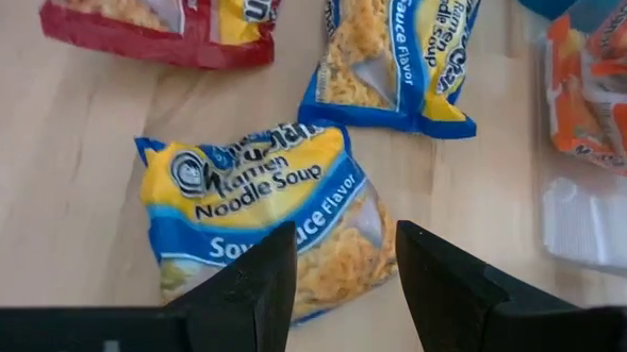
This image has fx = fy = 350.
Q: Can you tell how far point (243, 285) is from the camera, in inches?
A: It's about 2.6 in away.
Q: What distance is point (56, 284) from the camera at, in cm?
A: Its depth is about 15.9 cm.
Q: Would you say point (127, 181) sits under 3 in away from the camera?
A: no
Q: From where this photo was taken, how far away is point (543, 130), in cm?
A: 28.4 cm.
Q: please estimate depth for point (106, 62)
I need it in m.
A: It's 0.189 m away.
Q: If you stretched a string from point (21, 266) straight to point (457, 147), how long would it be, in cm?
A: My estimate is 26.3 cm.
